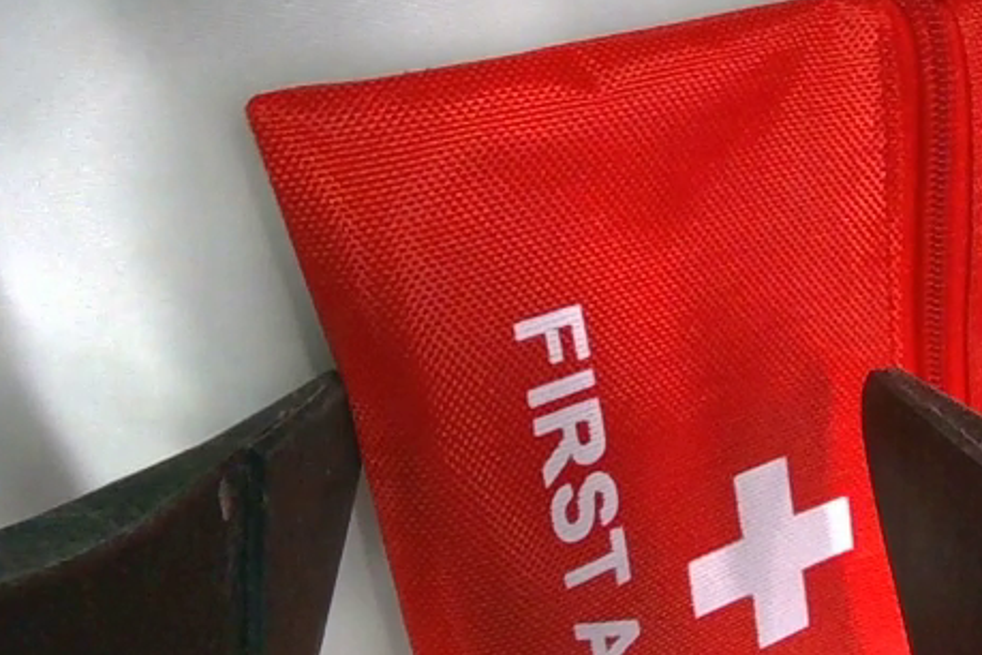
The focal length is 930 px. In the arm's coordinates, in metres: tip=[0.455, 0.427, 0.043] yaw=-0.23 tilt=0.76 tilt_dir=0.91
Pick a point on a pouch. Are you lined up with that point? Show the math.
Pouch: pixel (662, 315)
Spot straight below the gripper: (612, 383)
Gap right in the image ≈ 0.009 m
Gap up in the image ≈ 0.010 m
Image right, in the arm's axes = (cos(yaw), sin(yaw)) = (cos(-0.23), sin(-0.23)) = (0.974, -0.228)
Image up, in the arm's axes = (-sin(yaw), cos(yaw)) = (0.228, 0.974)
Move = gap right · image right + gap up · image up = 0.009 · (0.974, -0.228) + 0.010 · (0.228, 0.974) = (0.011, 0.008) m
Goal = tip + move = (0.455, 0.427) + (0.011, 0.008) = (0.466, 0.435) m
Length of the move = √(0.011² + 0.008²) = 0.014 m
Lined up (within 0.02 m)? 0.014 < 0.02, so yes
